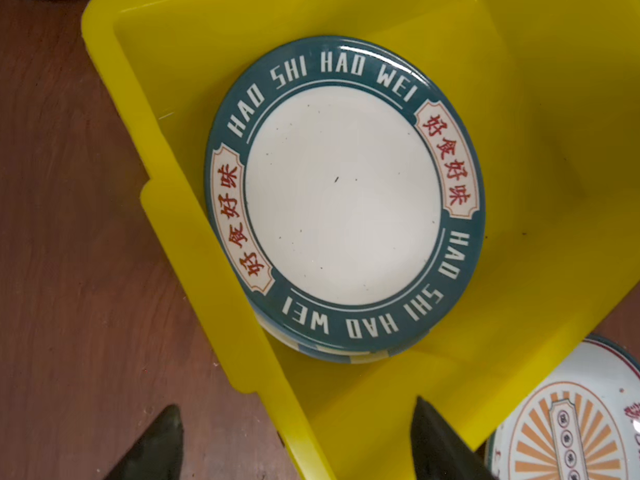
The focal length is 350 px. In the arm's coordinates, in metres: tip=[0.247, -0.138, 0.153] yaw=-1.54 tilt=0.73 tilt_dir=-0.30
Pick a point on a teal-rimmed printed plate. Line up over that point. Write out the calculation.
Teal-rimmed printed plate: at (343, 193)
Spot straight below the gripper: (263, 383)
Offset right in the image ≈ 0.072 m
Offset up in the image ≈ 0.101 m
Image right, in the arm's axes = (cos(yaw), sin(yaw)) = (cos(-1.54), sin(-1.54)) = (0.031, -1.000)
Image up, in the arm's axes = (-sin(yaw), cos(yaw)) = (1.000, 0.031)
Move = offset right × image right + offset up × image up = 0.072 × (0.031, -1.000) + 0.101 × (1.000, 0.031) = (0.103, -0.069) m
Target = tip + move = (0.247, -0.138) + (0.103, -0.069) = (0.350, -0.207) m
Length of the move = √(0.103² + (-0.069)²) = 0.124 m
Lined up already (within 0.02 m)? 0.124 ≥ 0.02, so no
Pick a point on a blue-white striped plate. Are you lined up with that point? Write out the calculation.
Blue-white striped plate: at (348, 357)
Spot straight below the gripper: (263, 383)
Offset right in the image ≈ 0.066 m
Offset up in the image ≈ -0.002 m
Image right, in the arm's axes = (cos(yaw), sin(yaw)) = (cos(-1.54), sin(-1.54)) = (0.031, -1.000)
Image up, in the arm's axes = (-sin(yaw), cos(yaw)) = (1.000, 0.031)
Move = offset right × image right + offset up × image up = 0.066 × (0.031, -1.000) + (-0.002) × (1.000, 0.031) = (0.000, -0.066) m
Target = tip + move = (0.247, -0.138) + (0.000, -0.066) = (0.247, -0.204) m
Length of the move = √(0.000² + (-0.066)²) = 0.066 m
Lined up (within 0.02 m)? 0.066 ≥ 0.02, so no
